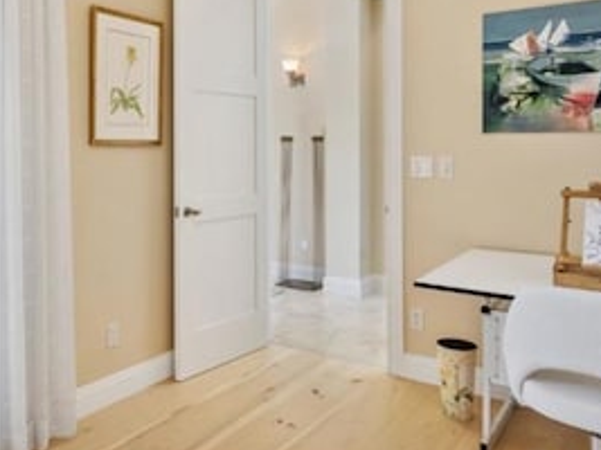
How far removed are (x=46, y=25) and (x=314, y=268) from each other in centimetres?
387

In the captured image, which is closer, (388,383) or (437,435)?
(437,435)

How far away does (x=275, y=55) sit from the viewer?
19.2 feet

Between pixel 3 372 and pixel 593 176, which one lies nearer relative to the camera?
pixel 3 372

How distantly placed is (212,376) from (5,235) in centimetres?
158

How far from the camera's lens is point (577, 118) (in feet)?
10.2

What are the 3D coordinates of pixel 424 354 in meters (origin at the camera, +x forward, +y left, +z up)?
(3.61, -0.62, -0.66)

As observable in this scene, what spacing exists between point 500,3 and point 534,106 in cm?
54

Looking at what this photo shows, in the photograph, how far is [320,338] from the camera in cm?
434

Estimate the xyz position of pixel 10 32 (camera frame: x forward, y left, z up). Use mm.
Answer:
(2241, 1113, 734)

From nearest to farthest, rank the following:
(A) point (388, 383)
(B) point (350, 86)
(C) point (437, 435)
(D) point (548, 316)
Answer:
(D) point (548, 316), (C) point (437, 435), (A) point (388, 383), (B) point (350, 86)

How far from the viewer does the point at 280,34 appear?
593cm

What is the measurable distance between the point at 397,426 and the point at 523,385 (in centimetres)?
92

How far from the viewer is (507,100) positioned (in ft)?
10.6

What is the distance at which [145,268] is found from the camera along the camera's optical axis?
329 centimetres

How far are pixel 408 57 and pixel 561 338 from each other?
181 cm

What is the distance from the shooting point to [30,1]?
233 centimetres

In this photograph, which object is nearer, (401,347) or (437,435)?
(437,435)

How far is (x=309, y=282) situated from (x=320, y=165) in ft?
3.45

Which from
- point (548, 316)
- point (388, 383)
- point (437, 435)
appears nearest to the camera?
point (548, 316)

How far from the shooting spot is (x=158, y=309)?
3.40 metres

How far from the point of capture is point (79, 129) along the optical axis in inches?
111

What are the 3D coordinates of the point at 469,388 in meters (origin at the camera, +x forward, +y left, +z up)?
(3.14, -0.73, -0.71)
